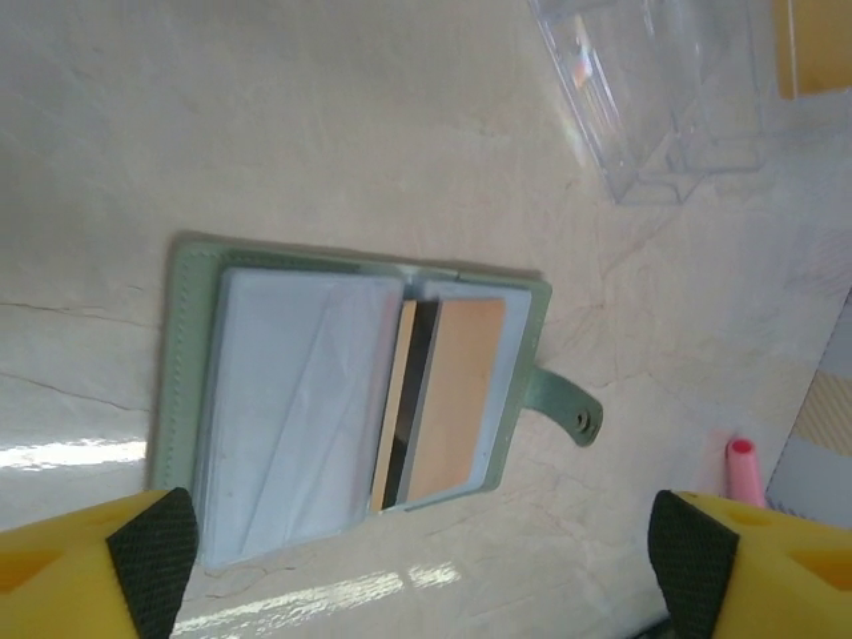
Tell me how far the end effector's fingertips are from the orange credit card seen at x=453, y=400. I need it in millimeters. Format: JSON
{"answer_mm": 121}
